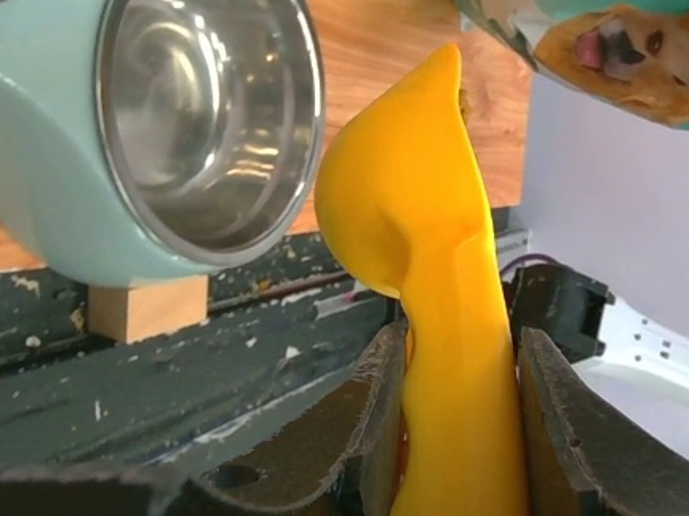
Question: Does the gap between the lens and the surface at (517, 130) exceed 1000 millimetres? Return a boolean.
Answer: false

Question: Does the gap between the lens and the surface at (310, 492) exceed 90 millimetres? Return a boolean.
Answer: false

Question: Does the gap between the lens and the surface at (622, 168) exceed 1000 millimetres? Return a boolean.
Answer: false

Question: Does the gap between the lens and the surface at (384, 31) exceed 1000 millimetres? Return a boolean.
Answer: false

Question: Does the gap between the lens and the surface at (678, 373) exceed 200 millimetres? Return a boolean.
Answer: true

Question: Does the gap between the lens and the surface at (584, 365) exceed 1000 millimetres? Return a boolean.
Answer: false

